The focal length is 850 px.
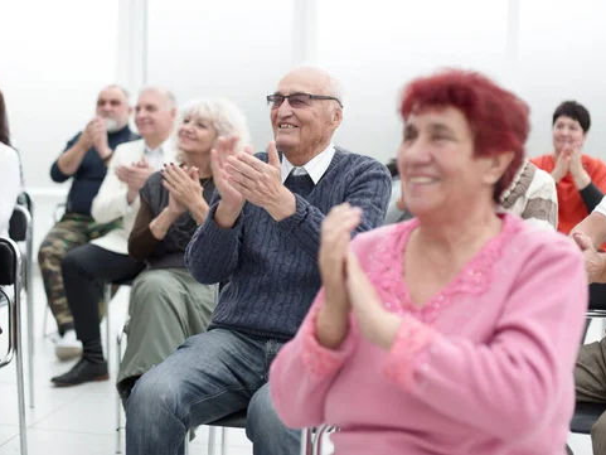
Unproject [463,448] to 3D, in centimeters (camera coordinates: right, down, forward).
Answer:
(22, 30, 116)

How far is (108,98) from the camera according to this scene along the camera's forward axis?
478 cm

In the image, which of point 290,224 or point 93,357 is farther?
point 93,357

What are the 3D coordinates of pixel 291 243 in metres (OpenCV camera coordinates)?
(-0.03, 0.04, 1.98)

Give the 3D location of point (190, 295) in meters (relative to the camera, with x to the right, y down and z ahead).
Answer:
(-0.36, 0.22, 2.70)

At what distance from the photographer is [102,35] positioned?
618 centimetres

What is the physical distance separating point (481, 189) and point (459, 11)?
4.58 meters

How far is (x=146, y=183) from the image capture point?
2981mm

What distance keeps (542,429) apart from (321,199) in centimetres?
102

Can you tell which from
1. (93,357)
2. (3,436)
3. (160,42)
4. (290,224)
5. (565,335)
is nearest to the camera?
(565,335)

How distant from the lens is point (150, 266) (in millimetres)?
2938

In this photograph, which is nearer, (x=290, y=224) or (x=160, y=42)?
(x=290, y=224)

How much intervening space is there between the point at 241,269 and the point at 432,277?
2.88 ft

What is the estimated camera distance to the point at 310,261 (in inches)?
77.1

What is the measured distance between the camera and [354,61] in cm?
575

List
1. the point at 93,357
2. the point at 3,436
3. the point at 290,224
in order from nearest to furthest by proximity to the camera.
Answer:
the point at 290,224 → the point at 3,436 → the point at 93,357

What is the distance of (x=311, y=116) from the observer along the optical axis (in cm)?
211

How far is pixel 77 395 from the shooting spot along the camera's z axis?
129 inches

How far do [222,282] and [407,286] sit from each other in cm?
112

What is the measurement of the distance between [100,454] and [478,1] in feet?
13.0

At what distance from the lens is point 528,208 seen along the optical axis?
7.84ft

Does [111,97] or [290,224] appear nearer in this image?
[290,224]

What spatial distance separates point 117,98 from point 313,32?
1619 millimetres
